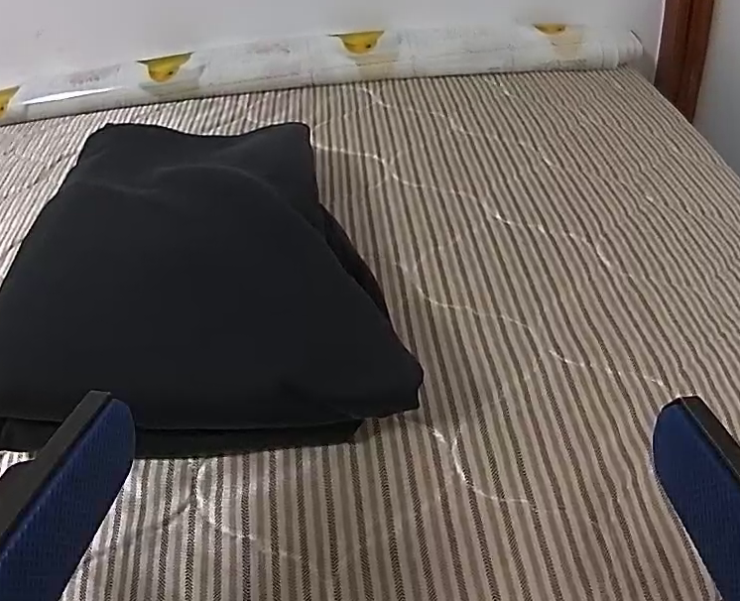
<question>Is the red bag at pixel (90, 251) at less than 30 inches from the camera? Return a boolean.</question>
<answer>not in view</answer>
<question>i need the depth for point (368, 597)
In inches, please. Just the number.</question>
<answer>12</answer>
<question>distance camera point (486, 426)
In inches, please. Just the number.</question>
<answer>15</answer>
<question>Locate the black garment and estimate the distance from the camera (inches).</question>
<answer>(193, 292), 15 inches</answer>
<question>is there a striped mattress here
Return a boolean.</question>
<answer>true</answer>
